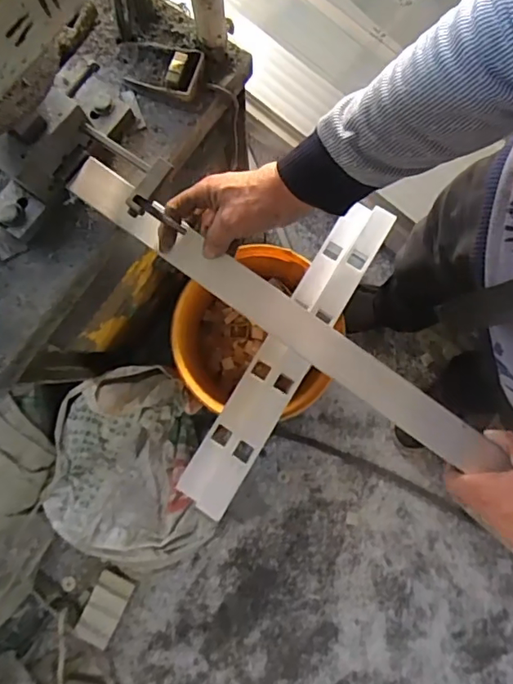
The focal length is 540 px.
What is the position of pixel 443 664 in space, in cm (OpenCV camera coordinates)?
(37.4, 61.0, 123.9)

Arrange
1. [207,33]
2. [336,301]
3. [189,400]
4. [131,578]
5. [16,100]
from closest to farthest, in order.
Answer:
[16,100]
[207,33]
[336,301]
[189,400]
[131,578]

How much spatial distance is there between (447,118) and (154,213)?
0.268m

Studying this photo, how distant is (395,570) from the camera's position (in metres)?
1.253

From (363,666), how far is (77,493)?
67.2 cm

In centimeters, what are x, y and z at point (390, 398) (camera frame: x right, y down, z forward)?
(13.2, 4.7, 55.3)

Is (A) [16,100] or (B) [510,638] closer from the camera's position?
(A) [16,100]

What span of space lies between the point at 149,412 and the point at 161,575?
39.4 centimetres

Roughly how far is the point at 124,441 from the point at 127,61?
68.0 centimetres

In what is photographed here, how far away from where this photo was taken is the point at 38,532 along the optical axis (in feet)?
3.898

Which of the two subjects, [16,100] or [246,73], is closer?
[16,100]

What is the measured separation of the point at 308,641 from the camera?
1.252 metres

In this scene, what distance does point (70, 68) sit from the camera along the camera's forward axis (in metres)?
0.574

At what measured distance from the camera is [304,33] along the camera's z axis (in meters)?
1.179

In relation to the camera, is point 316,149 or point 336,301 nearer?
point 316,149

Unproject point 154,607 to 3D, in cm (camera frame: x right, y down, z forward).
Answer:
(-20.4, 51.0, 125.4)

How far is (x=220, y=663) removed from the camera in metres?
1.249

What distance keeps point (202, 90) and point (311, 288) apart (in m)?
0.404

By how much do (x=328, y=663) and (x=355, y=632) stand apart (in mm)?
77

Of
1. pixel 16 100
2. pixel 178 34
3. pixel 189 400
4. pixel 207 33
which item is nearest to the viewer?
pixel 16 100

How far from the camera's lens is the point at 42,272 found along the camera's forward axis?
0.565 m

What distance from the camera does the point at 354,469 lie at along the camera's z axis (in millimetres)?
1254

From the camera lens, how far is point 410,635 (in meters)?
1.241
